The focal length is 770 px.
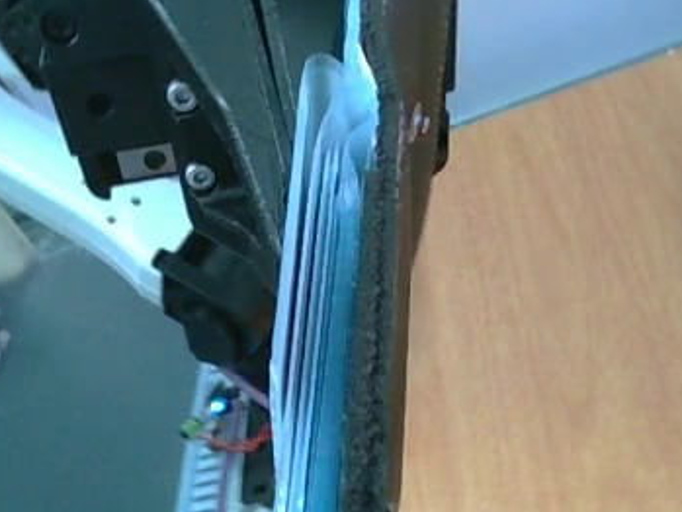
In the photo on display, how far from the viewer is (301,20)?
15.3 cm

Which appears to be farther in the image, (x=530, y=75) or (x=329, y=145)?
(x=530, y=75)

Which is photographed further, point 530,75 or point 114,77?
point 530,75

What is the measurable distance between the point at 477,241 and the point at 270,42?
438 millimetres

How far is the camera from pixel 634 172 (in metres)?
0.557

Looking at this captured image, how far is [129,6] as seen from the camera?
0.560 ft

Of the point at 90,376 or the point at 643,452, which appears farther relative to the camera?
the point at 90,376

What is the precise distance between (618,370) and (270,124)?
1.216 feet

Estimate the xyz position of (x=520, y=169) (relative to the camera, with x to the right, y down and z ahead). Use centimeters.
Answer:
(14.0, -6.7, 60.9)

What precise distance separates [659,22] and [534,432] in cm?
42.8

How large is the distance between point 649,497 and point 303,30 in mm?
339

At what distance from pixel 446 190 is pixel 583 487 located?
284 millimetres

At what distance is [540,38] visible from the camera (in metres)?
0.706

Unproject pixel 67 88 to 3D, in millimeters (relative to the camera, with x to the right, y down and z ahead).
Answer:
(-67, -41, 188)

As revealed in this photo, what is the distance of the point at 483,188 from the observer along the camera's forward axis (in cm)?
61.0

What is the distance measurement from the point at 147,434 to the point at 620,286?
35.3 cm

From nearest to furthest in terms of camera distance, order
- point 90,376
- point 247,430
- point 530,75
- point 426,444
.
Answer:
point 426,444 → point 247,430 → point 90,376 → point 530,75

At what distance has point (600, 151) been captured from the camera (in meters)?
0.585

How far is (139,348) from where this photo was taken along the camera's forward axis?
0.645m

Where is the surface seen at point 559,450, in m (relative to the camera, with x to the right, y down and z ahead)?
(0.124, 0.110, 0.432)

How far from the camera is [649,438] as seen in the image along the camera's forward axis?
416mm

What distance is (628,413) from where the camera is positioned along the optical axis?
431mm

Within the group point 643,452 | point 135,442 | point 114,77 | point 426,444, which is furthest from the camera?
point 135,442
